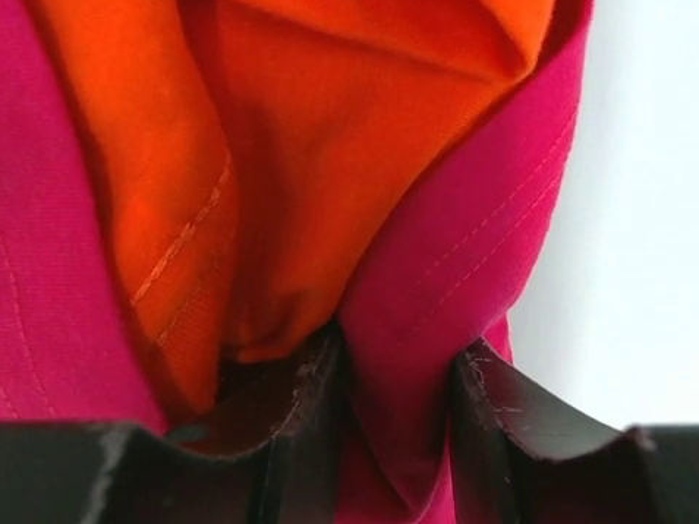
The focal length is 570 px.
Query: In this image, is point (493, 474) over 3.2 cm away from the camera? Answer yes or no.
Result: yes
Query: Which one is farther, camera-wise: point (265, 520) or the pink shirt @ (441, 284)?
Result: the pink shirt @ (441, 284)
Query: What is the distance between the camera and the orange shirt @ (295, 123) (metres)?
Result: about 0.103 m
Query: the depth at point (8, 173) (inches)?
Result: about 3.7 in
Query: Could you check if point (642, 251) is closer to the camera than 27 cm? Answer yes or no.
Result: yes
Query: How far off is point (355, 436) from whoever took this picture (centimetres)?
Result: about 12.1 cm
